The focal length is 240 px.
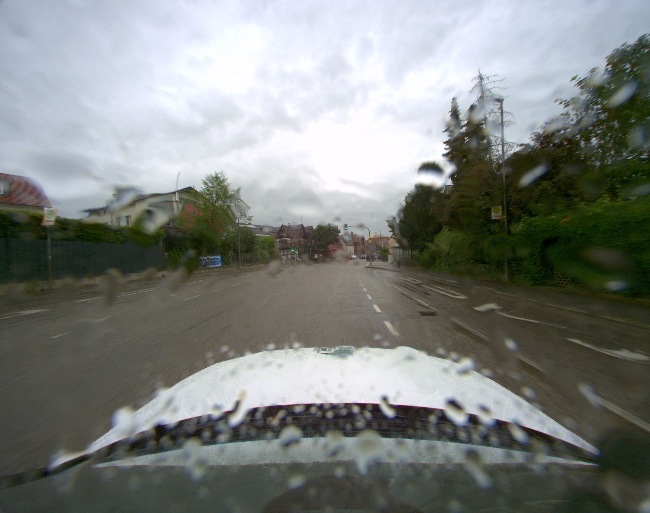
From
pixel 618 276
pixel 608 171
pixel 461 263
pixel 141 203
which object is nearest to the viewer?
pixel 618 276

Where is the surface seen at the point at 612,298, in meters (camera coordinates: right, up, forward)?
(7.76, -1.17, 6.67)

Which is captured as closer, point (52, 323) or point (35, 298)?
point (52, 323)

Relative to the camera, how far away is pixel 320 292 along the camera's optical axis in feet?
34.5

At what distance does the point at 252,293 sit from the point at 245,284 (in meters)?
3.68

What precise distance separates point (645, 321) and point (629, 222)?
2912 mm

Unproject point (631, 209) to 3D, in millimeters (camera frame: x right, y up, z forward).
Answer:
(7756, 1154, 6256)

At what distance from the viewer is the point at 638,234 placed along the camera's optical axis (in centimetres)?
597

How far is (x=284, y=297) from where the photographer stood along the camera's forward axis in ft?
30.6

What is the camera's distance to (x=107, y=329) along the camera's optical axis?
5126 mm

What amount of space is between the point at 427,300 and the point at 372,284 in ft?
18.1

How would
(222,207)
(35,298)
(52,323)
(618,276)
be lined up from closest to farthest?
1. (52,323)
2. (618,276)
3. (35,298)
4. (222,207)

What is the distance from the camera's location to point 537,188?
30.7 feet

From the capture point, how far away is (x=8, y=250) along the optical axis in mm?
8845

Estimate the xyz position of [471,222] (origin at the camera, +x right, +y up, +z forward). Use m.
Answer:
(6.96, 1.57, 11.90)

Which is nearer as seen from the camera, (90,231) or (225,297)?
(225,297)

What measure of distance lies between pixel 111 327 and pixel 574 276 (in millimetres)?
13092

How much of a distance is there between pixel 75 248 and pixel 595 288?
2005 centimetres

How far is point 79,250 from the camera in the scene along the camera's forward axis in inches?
440

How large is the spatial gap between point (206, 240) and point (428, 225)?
20.8 metres

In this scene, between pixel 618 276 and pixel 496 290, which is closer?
pixel 618 276

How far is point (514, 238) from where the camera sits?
33.0 feet

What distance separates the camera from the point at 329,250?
7874cm
